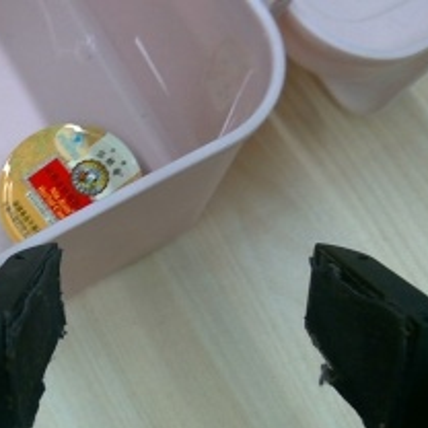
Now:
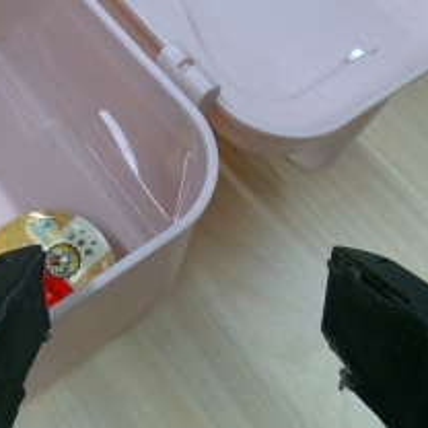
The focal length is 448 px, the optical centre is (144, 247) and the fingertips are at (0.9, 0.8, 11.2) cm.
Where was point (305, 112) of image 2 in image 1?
[379, 34]
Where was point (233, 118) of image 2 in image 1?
[304, 29]
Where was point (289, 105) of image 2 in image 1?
[363, 26]
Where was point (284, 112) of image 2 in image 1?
[358, 32]
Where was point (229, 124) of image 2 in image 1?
[297, 37]
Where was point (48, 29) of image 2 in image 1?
out of view
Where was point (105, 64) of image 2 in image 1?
out of view
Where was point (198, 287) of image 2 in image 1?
[223, 222]
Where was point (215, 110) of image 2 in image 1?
[284, 18]
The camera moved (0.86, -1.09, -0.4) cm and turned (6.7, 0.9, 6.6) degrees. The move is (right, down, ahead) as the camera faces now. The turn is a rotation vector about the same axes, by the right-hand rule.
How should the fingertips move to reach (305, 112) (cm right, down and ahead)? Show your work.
Match in image 1: (379, 34)
Lens distortion: small
Corrected for the turn = (379, 34) rotated by (-6.7, -0.9, -6.6) degrees = (337, 73)
Shift in y = 73 - 112 = -39 px
Pixels from centre = 73 - 247 = -174 px
Depth = (focal length * move down - pixels from centre * move ahead) / shift = (448 * (-1.09) - (-174) * (-0.4)) / (-39) = (-488.32 - 69.6) / (-39) = -557.92 / (-39) = 14.3 cm
Right of the camera = (x - centre x) * depth / focal length = (305 - 144) * 14.3 / 448 = 5.1 cm
Down from the camera = (y - centre y) * depth / focal length = (112 - 247) * 14.3 / 448 = -4.3 cm
Offset = (right, down, depth) - fingertips = (5.1, -4.3, 14.3) - (0.9, 0.8, 11.2) = (4.2, -5.1, 3.1) cm
Would closing now pinch that exact spot? no
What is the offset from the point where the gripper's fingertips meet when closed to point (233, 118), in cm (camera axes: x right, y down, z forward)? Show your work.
Match in image 1: (304, 29)
Lens distortion: small
Corrected for the turn = (304, 29) rotated by (-6.7, -0.9, -6.6) degrees = (267, 76)
Shift in y = 76 - 118 = -42 px
Pixels from centre = 76 - 247 = -171 px
Depth = (focal length * move down - pixels from centre * move ahead) / shift = (448 * (-1.09) - (-171) * (-0.4)) / (-42) = (-488.32 - 68.4) / (-42) = -556.72 / (-42) = 13.3 cm
Right of the camera = (x - centre x) * depth / focal length = (233 - 144) * 13.3 / 448 = 2.6 cm
Down from the camera = (y - centre y) * depth / focal length = (118 - 247) * 13.3 / 448 = -3.8 cm
Offset = (right, down, depth) - fingertips = (2.6, -3.8, 13.3) - (0.9, 0.8, 11.2) = (1.7, -4.6, 2.1) cm
Would closing now pinch that exact spot? no
